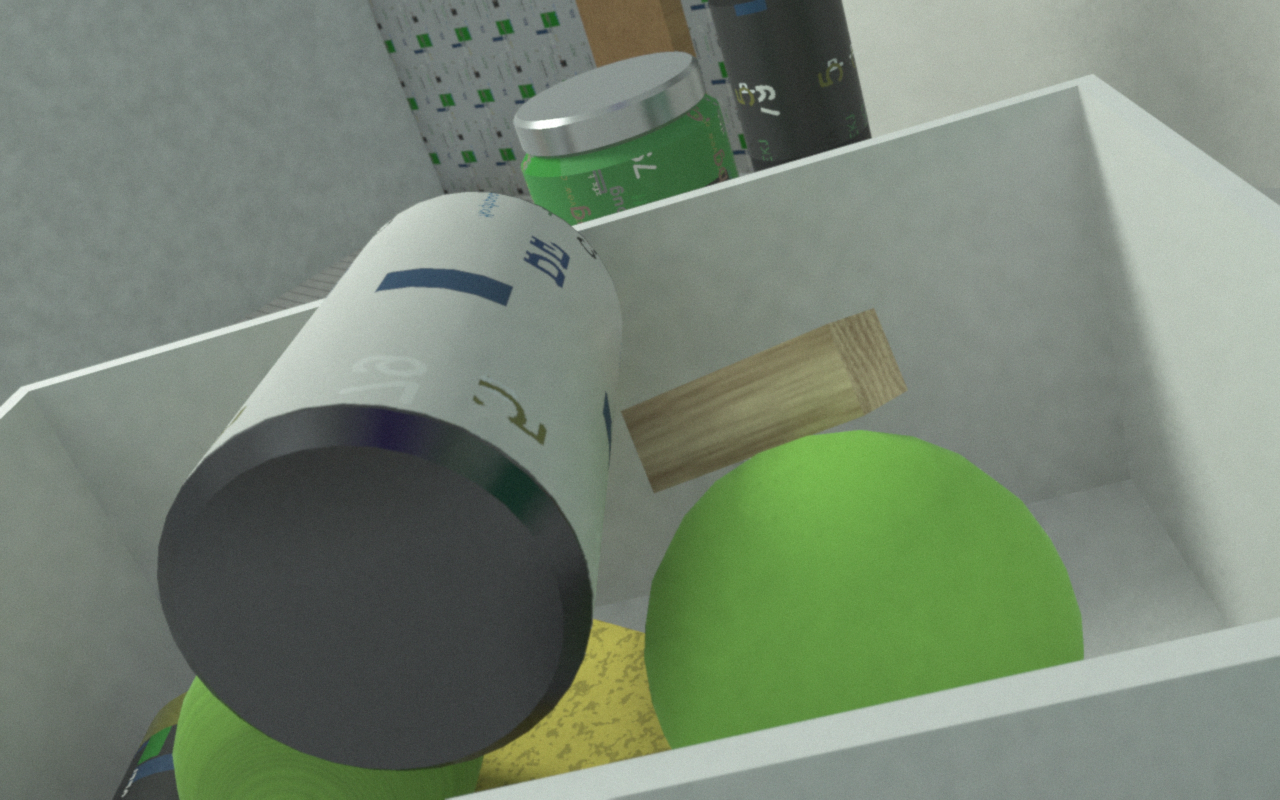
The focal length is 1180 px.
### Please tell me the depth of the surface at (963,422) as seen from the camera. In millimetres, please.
330 mm

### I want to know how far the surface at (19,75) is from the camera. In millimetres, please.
3371 mm

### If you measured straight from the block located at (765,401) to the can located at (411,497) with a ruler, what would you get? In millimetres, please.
80 mm

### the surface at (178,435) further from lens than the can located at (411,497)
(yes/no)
yes

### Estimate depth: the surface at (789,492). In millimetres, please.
196 mm

